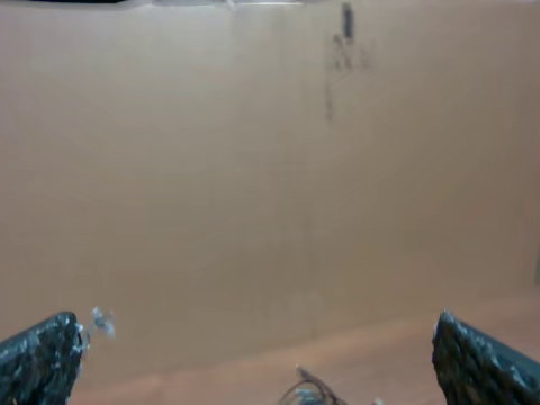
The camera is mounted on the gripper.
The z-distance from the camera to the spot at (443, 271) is 95 cm.
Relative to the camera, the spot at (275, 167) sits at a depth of 77 cm.
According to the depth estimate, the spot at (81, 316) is 72 cm from the camera.
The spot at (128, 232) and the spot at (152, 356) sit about 28 cm from each other.
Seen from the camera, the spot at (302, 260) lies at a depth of 83 cm.
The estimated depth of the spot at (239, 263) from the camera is 79 cm.
